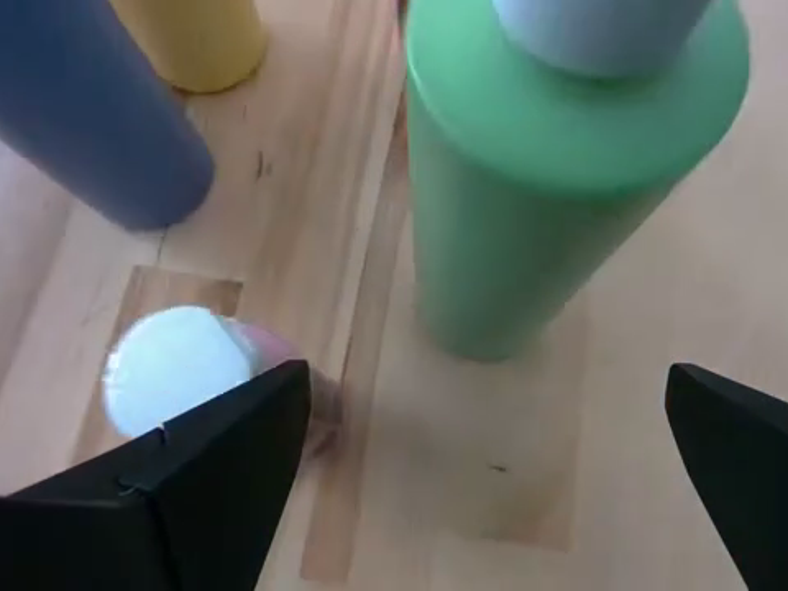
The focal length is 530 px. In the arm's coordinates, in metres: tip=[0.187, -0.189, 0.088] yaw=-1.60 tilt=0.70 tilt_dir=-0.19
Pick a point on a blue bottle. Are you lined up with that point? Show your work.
Blue bottle: at (64, 107)
Going straight down, the gripper lands at: (435, 434)
Offset right in the picture ≈ -0.112 m
Offset up in the picture ≈ 0.083 m
Picture right, in the arm's axes = (cos(yaw), sin(yaw)) = (cos(-1.60), sin(-1.60)) = (-0.029, -1.000)
Picture up, in the arm's axes = (-sin(yaw), cos(yaw)) = (1.000, -0.029)
Move = offset right * picture right + offset up * picture up = -0.112 * (-0.029, -1.000) + 0.083 * (1.000, -0.029) = (0.086, 0.110) m
New position = tip + move = (0.187, -0.189) + (0.086, 0.110) = (0.273, -0.079) m
Length of the move = sqrt(0.086^2 + 0.110^2) = 0.140 m
Lined up (within 0.02 m)? 0.140 >= 0.02, so no
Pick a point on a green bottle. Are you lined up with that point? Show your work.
Green bottle: at (540, 181)
Going straight down, the gripper lands at: (435, 434)
Offset right in the picture ≈ -0.002 m
Offset up in the picture ≈ 0.022 m
Picture right, in the arm's axes = (cos(yaw), sin(yaw)) = (cos(-1.60), sin(-1.60)) = (-0.029, -1.000)
Picture up, in the arm's axes = (-sin(yaw), cos(yaw)) = (1.000, -0.029)
Move = offset right * picture right + offset up * picture up = -0.002 * (-0.029, -1.000) + 0.022 * (1.000, -0.029) = (0.022, 0.001) m
New position = tip + move = (0.187, -0.189) + (0.022, 0.001) = (0.209, -0.188) m
Length of the move = sqrt(0.022^2 + 0.001^2) = 0.022 m
Lined up (within 0.02 m)? 0.022 >= 0.02, so no
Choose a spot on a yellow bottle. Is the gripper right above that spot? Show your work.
Yellow bottle: at (197, 40)
Going straight down, the gripper lands at: (435, 434)
Offset right in the picture ≈ -0.096 m
Offset up in the picture ≈ 0.146 m
Picture right, in the arm's axes = (cos(yaw), sin(yaw)) = (cos(-1.60), sin(-1.60)) = (-0.029, -1.000)
Picture up, in the arm's axes = (-sin(yaw), cos(yaw)) = (1.000, -0.029)
Move = offset right * picture right + offset up * picture up = -0.096 * (-0.029, -1.000) + 0.146 * (1.000, -0.029) = (0.149, 0.092) m
New position = tip + move = (0.187, -0.189) + (0.149, 0.092) = (0.336, -0.097) m
Length of the move = sqrt(0.149^2 + 0.092^2) = 0.175 m
Lined up (within 0.02 m)? 0.175 >= 0.02, so no
